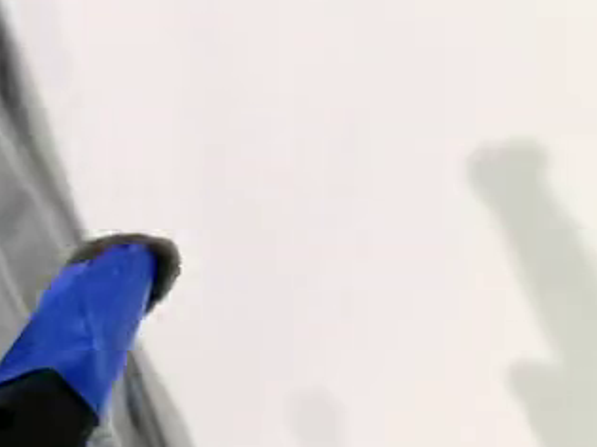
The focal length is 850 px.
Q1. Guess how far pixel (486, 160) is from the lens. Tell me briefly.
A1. It's 22.7 cm away.

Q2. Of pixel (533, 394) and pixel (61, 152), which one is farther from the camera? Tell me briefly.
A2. pixel (61, 152)

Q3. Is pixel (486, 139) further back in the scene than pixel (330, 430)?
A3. No.

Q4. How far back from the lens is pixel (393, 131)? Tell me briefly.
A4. Around 24.4 cm.

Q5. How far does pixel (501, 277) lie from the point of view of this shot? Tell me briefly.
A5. Roughly 22.6 cm from the viewpoint.

